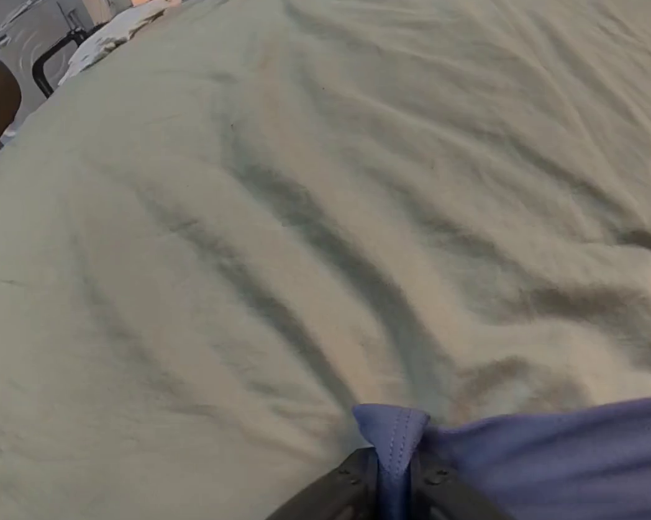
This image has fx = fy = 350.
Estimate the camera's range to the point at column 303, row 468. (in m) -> 0.099 metres
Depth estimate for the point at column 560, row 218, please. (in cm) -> 12.5 centimetres
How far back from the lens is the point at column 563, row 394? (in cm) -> 8.9 centimetres
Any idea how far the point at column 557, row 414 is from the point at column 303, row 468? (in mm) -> 84 millimetres
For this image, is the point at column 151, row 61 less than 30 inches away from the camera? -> yes
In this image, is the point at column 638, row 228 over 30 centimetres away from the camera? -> no
